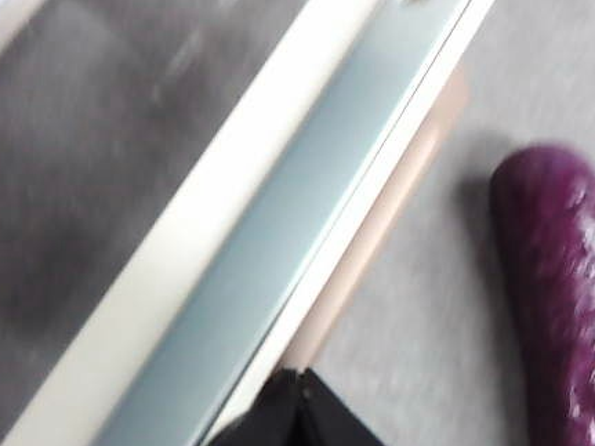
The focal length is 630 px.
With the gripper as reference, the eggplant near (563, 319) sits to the right.
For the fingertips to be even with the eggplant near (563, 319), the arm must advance 3.8 inches.
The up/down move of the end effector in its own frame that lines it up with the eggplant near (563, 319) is 1.0 inches down.
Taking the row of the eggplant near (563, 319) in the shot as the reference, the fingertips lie below it.
